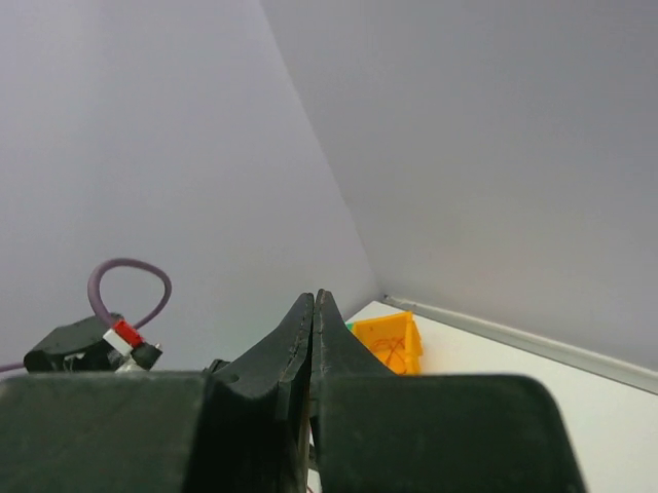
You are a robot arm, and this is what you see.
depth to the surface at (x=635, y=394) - 0.528 metres
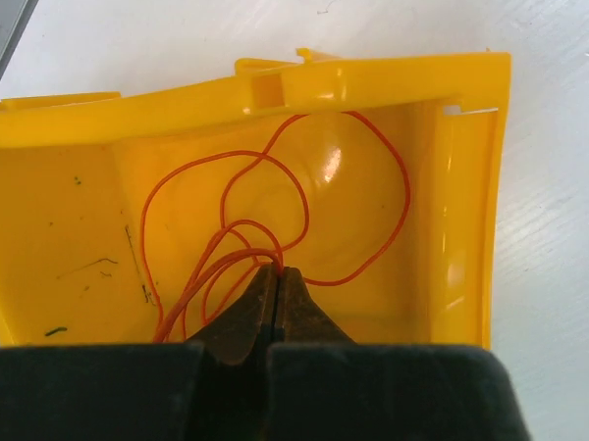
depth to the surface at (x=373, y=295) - 0.179 metres
